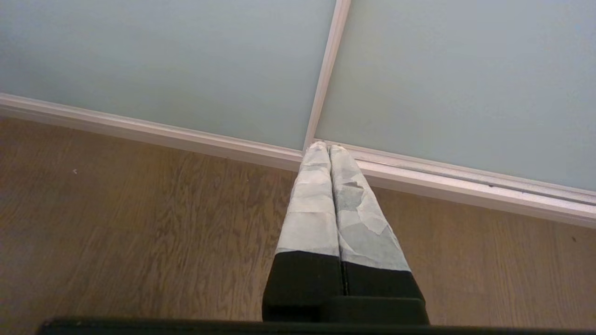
(1) So how far away from us is the rail at (466, 184) in this picture in cm? Leave out the unit.
Solution: 75.8
(2) Is the gap between the camera and the point at (22, 78) smaller than 200 centimetres? Yes or no?
Solution: yes
(3) Say how far the point at (5, 253) is from the rail at (466, 184). Answer in cm. Leave out the unit.
Solution: 108.8
